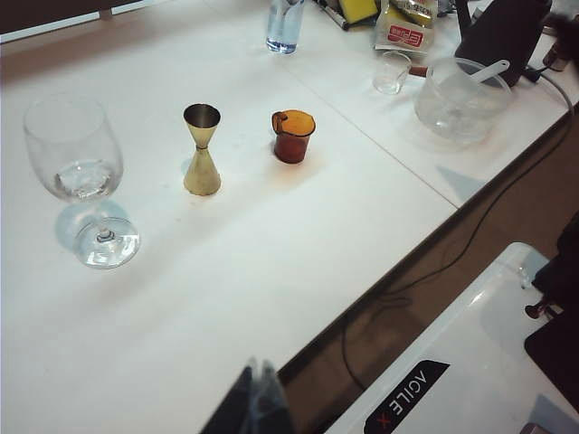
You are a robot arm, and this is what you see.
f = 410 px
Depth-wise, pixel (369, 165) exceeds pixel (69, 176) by 0.304 m.
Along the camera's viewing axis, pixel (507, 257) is 0.615 m out.
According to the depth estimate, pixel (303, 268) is 0.541 m from the camera.
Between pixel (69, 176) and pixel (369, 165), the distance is 0.447 m.
